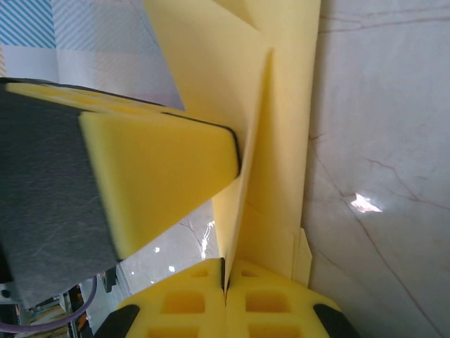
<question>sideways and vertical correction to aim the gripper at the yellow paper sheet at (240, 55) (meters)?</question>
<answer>0.004 right, then 0.067 up</answer>
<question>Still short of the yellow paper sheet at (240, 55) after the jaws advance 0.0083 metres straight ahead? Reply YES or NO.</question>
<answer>YES</answer>
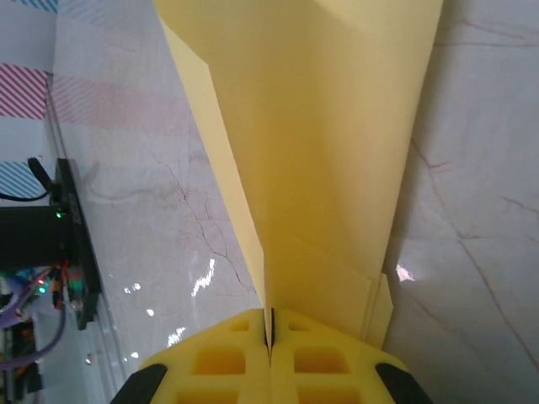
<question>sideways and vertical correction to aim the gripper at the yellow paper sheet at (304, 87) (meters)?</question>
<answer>0.008 right, then 0.062 up</answer>
